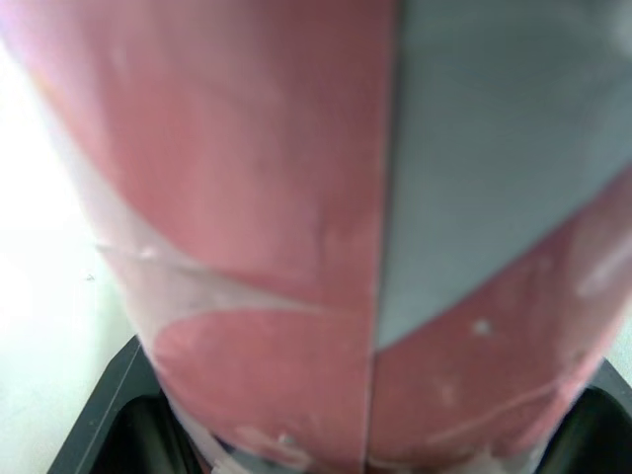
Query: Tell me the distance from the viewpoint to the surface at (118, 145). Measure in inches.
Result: It's 2.3 inches away.
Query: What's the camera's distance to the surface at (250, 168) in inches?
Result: 2.1 inches, roughly.
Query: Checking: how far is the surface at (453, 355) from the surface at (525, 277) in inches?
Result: Just about 0.8 inches.
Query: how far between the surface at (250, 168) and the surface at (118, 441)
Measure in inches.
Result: 1.9 inches
